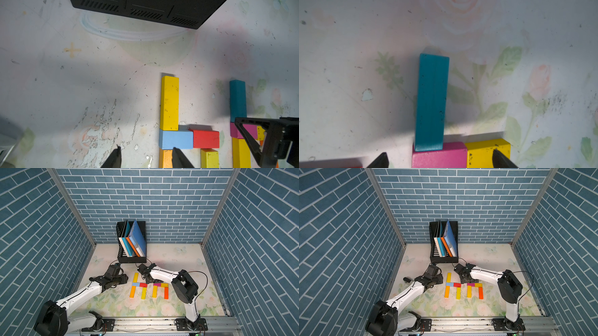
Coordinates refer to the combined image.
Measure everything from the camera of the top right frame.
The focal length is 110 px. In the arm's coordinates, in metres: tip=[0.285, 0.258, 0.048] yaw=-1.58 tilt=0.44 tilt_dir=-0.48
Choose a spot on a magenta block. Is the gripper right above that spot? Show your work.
Magenta block: at (438, 161)
Where the gripper would land: (433, 141)
Gap right in the image: about 0.007 m
Gap up in the image: about -0.022 m
Image right, in the arm's axes = (cos(yaw), sin(yaw)) = (cos(-1.58), sin(-1.58)) = (-0.009, -1.000)
Image up, in the arm's axes = (-sin(yaw), cos(yaw)) = (1.000, -0.009)
Move = gap right * image right + gap up * image up = 0.007 * (-0.009, -1.000) + (-0.022) * (1.000, -0.009) = (-0.022, -0.007) m
Goal = tip + move = (0.285, 0.258) + (-0.022, -0.007) = (0.263, 0.251) m
Length of the move = sqrt((-0.022)^2 + (-0.007)^2) = 0.023 m
Lined up (within 0.02 m)? 0.023 >= 0.02, so no
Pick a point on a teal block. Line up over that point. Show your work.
Teal block: at (431, 100)
Where the gripper would land: (433, 141)
Gap right in the image: about -0.001 m
Gap up in the image: about 0.039 m
Image right, in the arm's axes = (cos(yaw), sin(yaw)) = (cos(-1.58), sin(-1.58)) = (-0.009, -1.000)
Image up, in the arm's axes = (-sin(yaw), cos(yaw)) = (1.000, -0.009)
Move = gap right * image right + gap up * image up = -0.001 * (-0.009, -1.000) + 0.039 * (1.000, -0.009) = (0.039, 0.001) m
Goal = tip + move = (0.285, 0.258) + (0.039, 0.001) = (0.324, 0.259) m
Length of the move = sqrt(0.039^2 + 0.001^2) = 0.039 m
Lined up before the move (within 0.02 m)? 0.039 >= 0.02, so no
